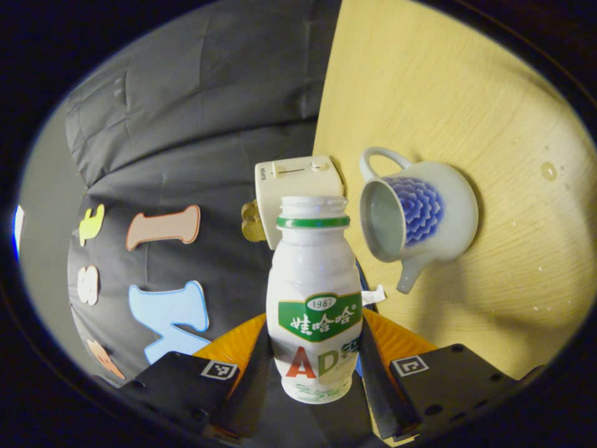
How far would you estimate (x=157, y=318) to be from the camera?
0.416 metres

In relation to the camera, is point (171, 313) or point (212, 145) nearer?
point (171, 313)

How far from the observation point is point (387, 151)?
0.153 metres

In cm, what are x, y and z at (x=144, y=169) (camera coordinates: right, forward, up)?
(-64.9, 61.9, 26.1)

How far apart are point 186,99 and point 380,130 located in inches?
24.32

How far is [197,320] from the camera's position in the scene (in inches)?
16.97

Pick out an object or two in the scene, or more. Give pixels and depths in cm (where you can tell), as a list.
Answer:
- pale wooden table (509, 124)
- toaster (297, 186): 34.7 cm

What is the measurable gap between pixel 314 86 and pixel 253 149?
332 mm

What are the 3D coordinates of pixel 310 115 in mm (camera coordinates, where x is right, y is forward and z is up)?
(31, 533, 383)

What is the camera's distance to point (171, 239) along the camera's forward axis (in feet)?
1.771

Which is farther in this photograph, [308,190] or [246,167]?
[246,167]

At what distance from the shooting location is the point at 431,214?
9.5 cm

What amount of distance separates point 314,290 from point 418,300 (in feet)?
0.544

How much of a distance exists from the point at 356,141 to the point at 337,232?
23.6 cm

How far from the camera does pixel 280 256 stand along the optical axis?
0.102m

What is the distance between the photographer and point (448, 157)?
11.5cm

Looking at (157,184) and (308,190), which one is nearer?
(308,190)

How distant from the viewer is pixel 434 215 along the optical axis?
0.311 ft
